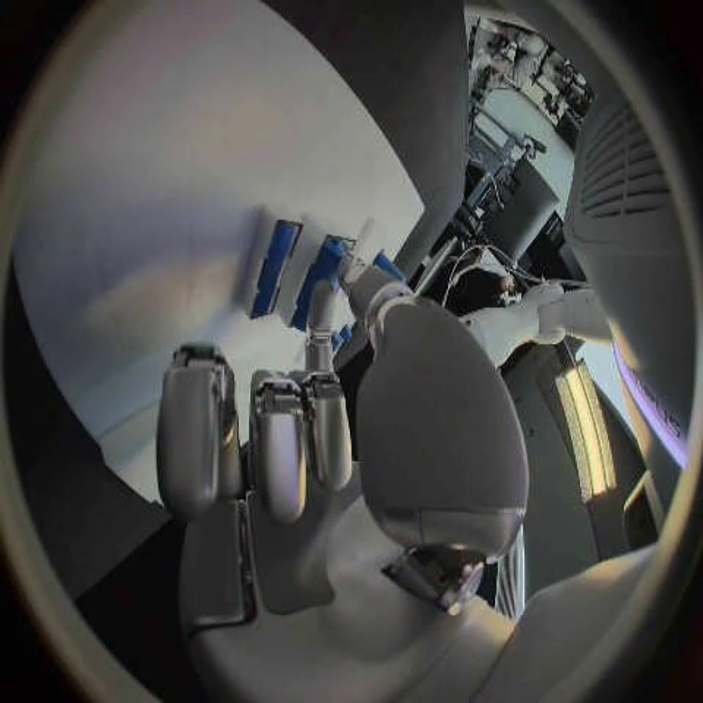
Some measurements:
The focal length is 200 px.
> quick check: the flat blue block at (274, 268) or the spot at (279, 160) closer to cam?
spot at (279, 160)
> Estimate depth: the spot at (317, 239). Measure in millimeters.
111
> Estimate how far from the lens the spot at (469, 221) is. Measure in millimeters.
541
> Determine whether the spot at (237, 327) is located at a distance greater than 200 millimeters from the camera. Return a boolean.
false
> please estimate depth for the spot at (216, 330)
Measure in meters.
0.108
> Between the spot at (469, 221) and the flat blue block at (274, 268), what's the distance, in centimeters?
70.7
